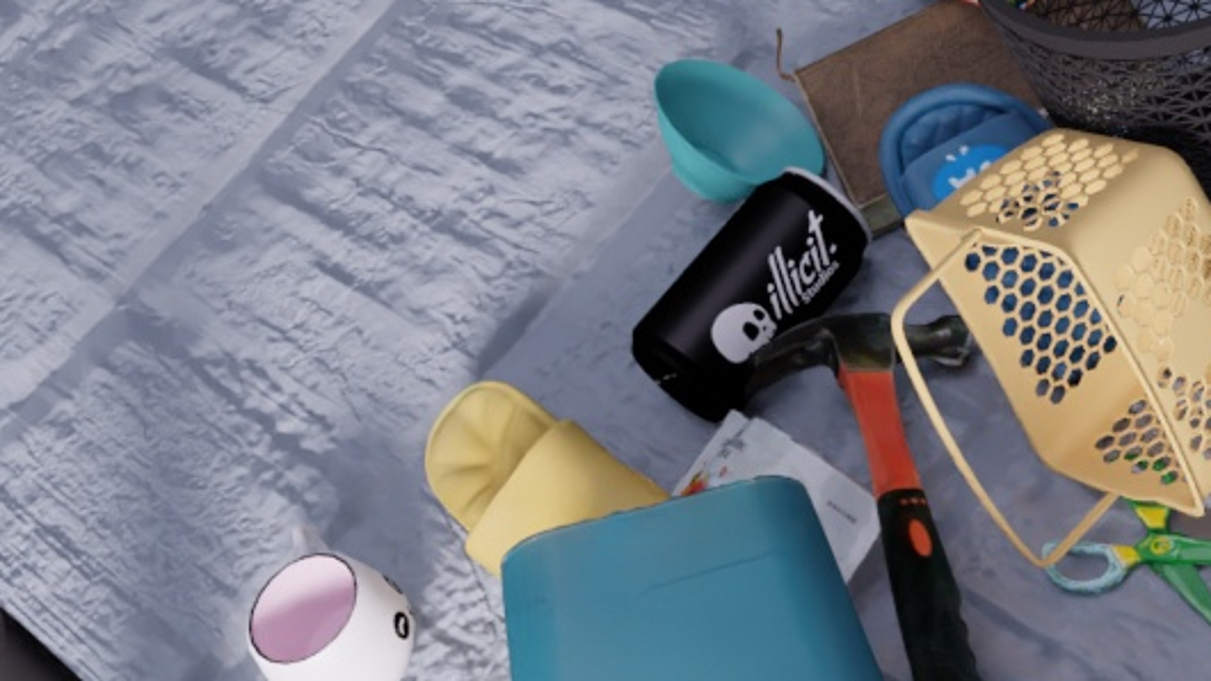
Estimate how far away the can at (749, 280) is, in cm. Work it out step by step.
Endpoints: (839, 193), (665, 394)
Real size ≈ 15.8 cm
Size in the image = √((839 - 665)² + (394 - 193)²) = 266 px
Focal length ≈ 2100 px
Depth = focal length × real size / size in the image = 2100 × 15.8 / 266 = 124.7 cm
